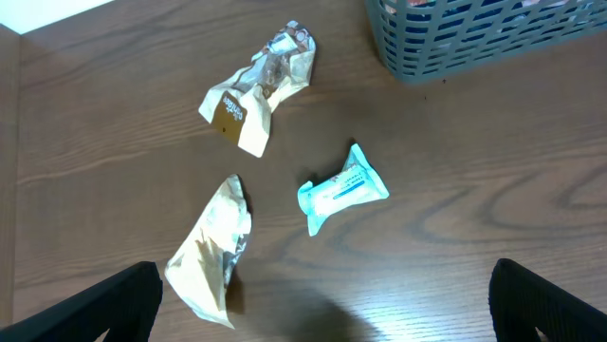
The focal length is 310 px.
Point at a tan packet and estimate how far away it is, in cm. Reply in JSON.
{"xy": [203, 261], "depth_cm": 42.6}
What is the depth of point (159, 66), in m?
0.574
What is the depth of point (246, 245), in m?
0.474
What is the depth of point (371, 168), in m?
0.441
